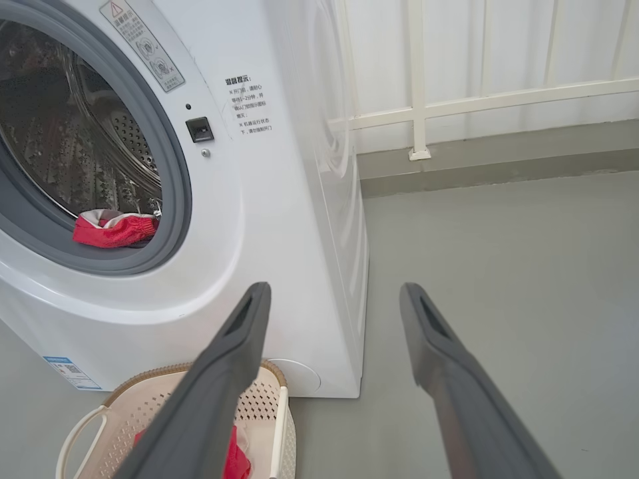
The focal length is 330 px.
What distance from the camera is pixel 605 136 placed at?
107.3 centimetres

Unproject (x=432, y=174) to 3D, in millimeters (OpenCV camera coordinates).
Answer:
(379, -218, 1122)

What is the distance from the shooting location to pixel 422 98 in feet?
3.717

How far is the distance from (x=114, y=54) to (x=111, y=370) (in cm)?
53.4

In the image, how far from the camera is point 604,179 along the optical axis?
38.28 inches

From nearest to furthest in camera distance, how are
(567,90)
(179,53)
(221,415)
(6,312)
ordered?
(221,415), (179,53), (6,312), (567,90)

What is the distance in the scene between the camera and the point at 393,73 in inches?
45.46

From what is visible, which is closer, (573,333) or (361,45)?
(573,333)

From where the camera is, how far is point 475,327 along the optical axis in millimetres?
626

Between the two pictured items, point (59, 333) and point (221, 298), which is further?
point (59, 333)

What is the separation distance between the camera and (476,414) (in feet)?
0.201

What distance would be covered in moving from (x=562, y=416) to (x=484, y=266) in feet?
1.216

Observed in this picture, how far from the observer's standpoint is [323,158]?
0.394 metres

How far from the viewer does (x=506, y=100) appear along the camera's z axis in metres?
1.119

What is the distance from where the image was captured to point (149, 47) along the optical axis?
295mm

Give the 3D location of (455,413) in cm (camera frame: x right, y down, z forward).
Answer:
(2.7, 3.5, 6.3)

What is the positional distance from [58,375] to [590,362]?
1.104 m

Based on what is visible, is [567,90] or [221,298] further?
[567,90]

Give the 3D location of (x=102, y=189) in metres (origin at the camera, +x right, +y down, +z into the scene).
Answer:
(-0.463, -0.107, 0.706)

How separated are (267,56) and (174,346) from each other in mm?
436

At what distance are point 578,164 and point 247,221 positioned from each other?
44.35 inches

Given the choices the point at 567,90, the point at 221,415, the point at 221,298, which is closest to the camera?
the point at 221,415

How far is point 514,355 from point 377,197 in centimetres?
73.0
